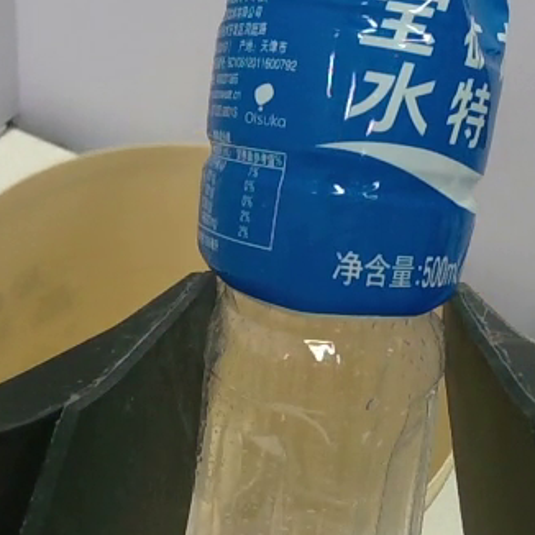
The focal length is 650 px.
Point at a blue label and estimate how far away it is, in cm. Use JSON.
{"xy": [358, 86], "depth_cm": 11.4}
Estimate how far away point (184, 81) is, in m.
0.659
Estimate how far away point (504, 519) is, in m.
0.084
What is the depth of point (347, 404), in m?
0.130
